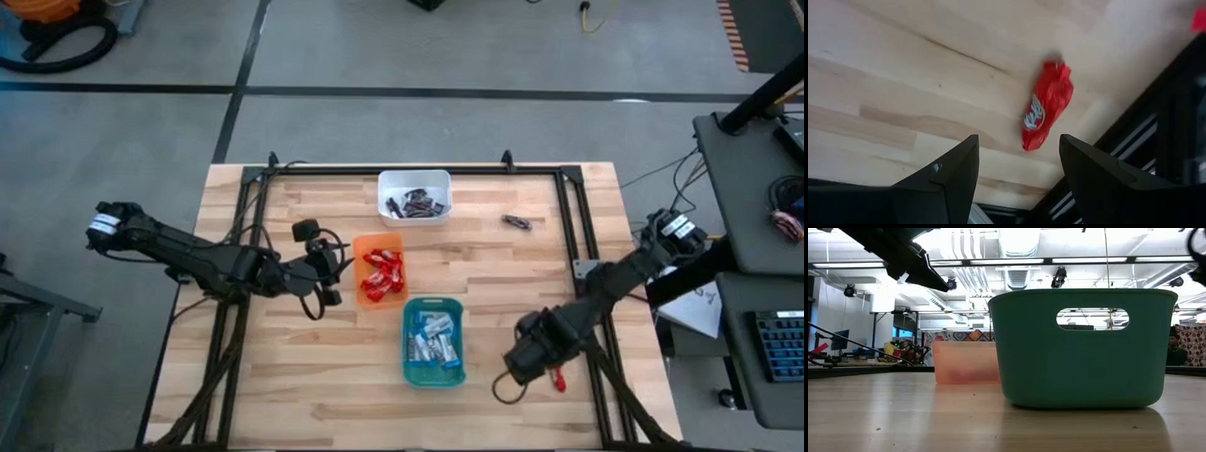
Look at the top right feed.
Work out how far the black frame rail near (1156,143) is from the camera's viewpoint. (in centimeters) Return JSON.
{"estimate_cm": 17.1}
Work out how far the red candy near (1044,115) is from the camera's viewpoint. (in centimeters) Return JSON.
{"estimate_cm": 16.3}
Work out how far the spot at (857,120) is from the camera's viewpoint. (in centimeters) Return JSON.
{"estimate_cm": 17.5}
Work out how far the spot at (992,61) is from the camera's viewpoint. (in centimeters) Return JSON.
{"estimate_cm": 15.2}
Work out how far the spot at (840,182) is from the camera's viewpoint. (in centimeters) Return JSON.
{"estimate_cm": 22.1}
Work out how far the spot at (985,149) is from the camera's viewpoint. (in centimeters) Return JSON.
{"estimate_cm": 21.0}
